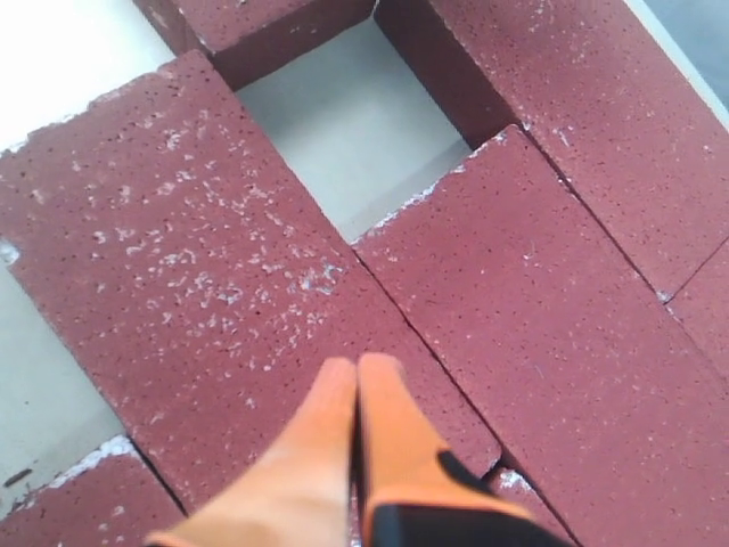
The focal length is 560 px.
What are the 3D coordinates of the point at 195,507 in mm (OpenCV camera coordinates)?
(-65, 101, 221)

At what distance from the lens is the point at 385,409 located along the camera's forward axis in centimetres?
9.2

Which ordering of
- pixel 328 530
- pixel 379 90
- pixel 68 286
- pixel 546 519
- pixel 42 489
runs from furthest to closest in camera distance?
pixel 379 90 > pixel 546 519 > pixel 68 286 > pixel 42 489 > pixel 328 530

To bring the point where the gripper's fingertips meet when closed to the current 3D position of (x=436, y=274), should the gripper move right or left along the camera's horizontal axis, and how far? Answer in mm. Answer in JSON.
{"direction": "right", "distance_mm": 36}

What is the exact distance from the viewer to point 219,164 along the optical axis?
10.23 inches

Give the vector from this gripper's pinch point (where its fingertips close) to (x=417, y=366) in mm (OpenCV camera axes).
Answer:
(26, 22, 138)

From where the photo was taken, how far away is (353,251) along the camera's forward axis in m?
0.27

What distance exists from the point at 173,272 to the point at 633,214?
0.794 feet

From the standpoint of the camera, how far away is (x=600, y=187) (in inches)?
12.21

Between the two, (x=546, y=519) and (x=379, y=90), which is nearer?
(x=546, y=519)

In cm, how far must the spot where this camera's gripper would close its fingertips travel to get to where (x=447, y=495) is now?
5.2

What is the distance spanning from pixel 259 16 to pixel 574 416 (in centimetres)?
24.8

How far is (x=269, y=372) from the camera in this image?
0.794 feet

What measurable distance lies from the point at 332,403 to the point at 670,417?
25.6 centimetres

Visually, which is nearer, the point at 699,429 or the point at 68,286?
the point at 68,286

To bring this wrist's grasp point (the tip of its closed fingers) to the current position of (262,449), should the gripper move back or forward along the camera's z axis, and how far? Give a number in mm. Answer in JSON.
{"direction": "forward", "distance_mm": 113}

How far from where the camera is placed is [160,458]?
22.2 centimetres

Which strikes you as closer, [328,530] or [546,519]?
[328,530]

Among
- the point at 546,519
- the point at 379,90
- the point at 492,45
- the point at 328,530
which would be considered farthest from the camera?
the point at 379,90

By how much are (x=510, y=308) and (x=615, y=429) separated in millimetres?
77

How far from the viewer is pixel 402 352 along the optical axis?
0.26m

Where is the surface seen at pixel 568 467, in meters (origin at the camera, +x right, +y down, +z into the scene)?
(0.096, 0.102, 0.264)

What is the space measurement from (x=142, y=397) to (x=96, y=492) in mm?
37

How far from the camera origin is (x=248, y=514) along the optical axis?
0.06 m

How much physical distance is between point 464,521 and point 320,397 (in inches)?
1.47

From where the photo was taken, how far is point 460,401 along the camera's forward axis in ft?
0.85

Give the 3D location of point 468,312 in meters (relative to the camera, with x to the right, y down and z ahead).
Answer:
(0.051, 0.031, 0.270)
